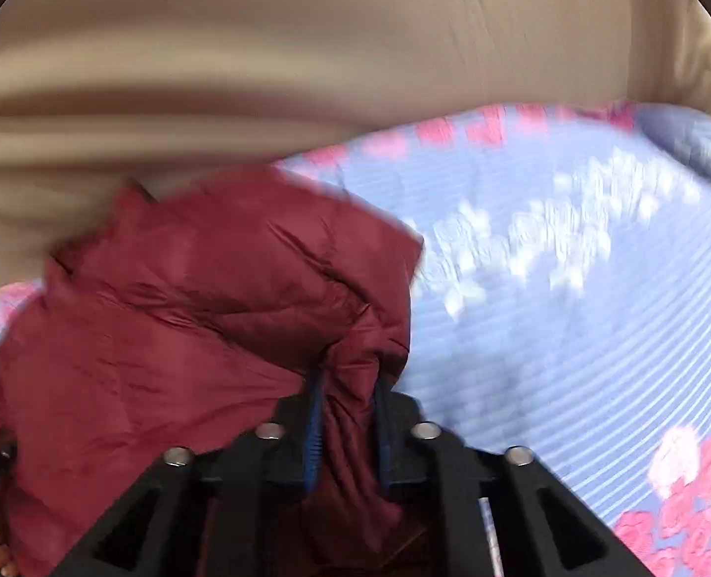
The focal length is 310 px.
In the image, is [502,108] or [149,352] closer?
[149,352]

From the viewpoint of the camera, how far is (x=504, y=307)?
0.144 meters

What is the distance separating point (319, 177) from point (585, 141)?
0.233m

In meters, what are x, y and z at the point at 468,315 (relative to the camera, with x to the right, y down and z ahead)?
(0.057, 0.013, 0.146)

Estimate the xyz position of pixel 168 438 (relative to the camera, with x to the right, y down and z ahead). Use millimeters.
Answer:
(-95, 75, 120)

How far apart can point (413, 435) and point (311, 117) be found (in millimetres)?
249

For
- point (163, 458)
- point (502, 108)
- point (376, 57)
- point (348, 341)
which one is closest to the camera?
point (163, 458)

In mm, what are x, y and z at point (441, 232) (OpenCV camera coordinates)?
(51, -33, 175)

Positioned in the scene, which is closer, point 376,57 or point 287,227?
point 287,227

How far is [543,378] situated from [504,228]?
0.091m

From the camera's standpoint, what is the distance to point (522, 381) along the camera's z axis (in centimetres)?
12.3

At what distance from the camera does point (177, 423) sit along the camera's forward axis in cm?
12.5

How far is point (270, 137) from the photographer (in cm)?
23.8

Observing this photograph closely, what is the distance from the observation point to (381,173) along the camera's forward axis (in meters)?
0.213

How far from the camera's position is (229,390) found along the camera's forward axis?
0.439 ft

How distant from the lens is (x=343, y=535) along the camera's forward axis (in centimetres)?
7.9

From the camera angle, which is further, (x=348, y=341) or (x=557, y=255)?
(x=557, y=255)

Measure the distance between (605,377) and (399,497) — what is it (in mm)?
122

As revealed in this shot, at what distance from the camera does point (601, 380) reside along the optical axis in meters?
0.109

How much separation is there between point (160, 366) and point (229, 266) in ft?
0.225

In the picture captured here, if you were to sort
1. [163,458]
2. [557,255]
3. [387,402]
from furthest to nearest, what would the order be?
[557,255]
[387,402]
[163,458]

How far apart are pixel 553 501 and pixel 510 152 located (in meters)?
0.228

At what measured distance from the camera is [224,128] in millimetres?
218
